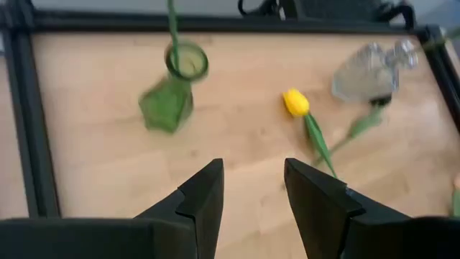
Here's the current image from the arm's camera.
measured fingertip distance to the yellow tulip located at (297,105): 27.8 centimetres.
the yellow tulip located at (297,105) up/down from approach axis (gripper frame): Down 3.0 centimetres.
